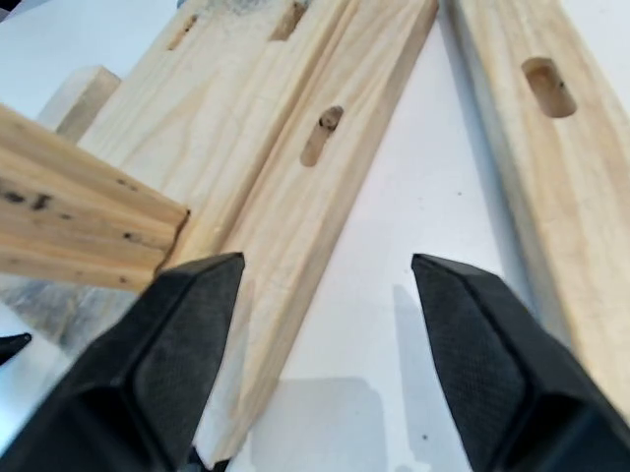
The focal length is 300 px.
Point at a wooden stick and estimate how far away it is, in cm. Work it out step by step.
Location: (80, 221)
Edge pixels: (30, 276), (96, 159)
Size in the image = √((96 - 30)² + (276 - 159)²) = 134 px
Real size ≈ 4.2 cm
Distance = focal length · real size / size in the image = 300 · 4.2 / 134 = 9.4 cm
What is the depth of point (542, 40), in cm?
12.4
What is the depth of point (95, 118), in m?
0.20
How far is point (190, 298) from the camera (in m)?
0.07
